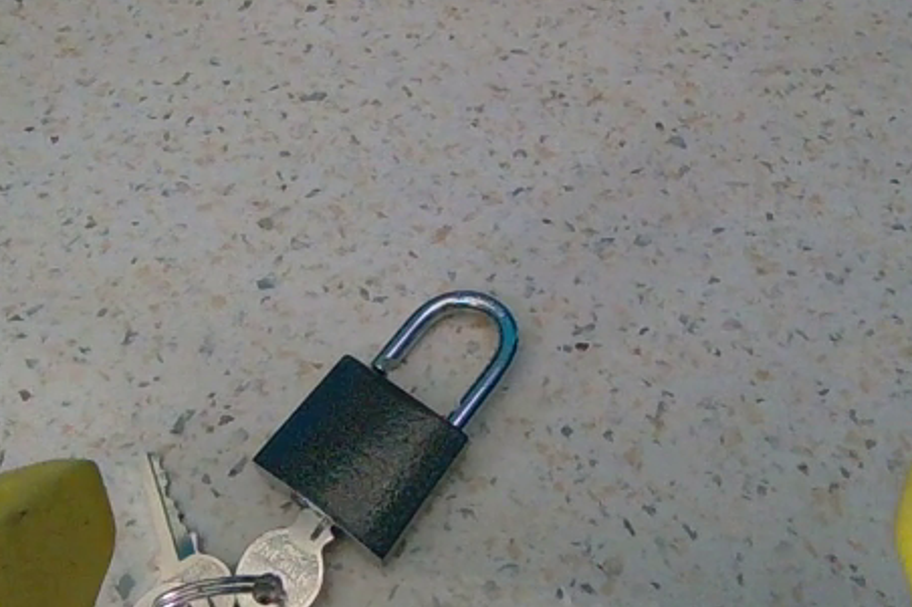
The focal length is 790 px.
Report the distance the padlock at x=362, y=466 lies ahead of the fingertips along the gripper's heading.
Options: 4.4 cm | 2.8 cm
4.4 cm

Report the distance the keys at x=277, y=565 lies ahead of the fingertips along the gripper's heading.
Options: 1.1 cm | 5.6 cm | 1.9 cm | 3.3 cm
3.3 cm

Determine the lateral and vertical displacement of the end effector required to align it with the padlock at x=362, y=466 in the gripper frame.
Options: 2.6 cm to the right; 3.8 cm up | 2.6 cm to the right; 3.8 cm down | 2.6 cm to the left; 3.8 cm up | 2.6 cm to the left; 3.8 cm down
2.6 cm to the left; 3.8 cm down

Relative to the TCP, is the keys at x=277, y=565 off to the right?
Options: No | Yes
No

